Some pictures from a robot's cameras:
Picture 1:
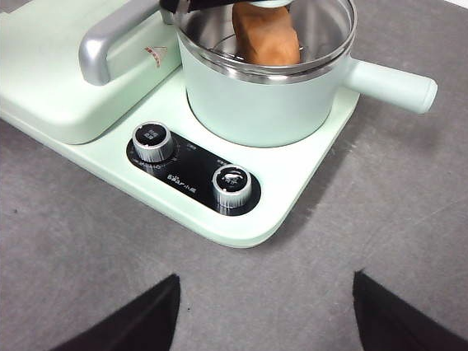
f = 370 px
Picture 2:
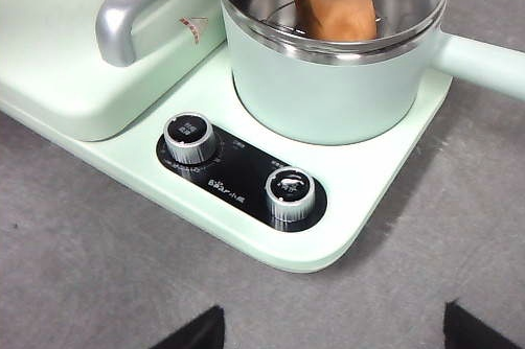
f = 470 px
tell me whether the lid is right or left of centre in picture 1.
left
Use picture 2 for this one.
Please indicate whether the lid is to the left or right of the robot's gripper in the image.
left
